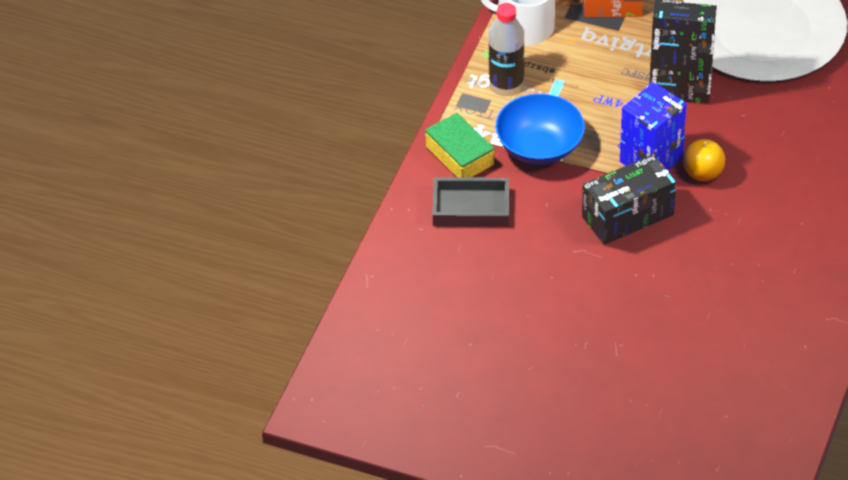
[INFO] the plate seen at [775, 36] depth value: 15.4ft
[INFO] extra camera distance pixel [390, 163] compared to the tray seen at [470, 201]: 4.4ft
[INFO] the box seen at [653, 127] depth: 14.5ft
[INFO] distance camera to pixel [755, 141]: 14.9ft
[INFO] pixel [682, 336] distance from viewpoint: 14.1ft
